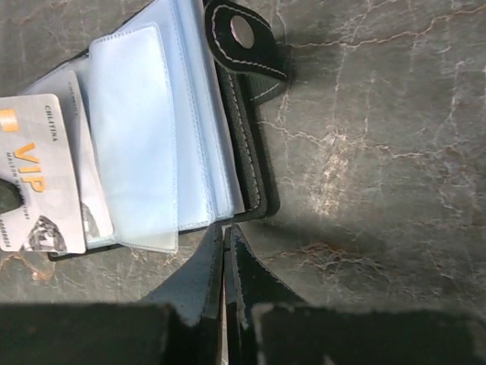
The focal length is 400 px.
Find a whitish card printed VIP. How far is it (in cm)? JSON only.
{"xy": [11, 128], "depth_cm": 19.6}
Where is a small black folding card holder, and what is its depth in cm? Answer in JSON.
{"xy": [251, 64], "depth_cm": 11.9}
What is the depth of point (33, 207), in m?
0.212
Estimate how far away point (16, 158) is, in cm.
20.2
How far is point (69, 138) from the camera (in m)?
0.200
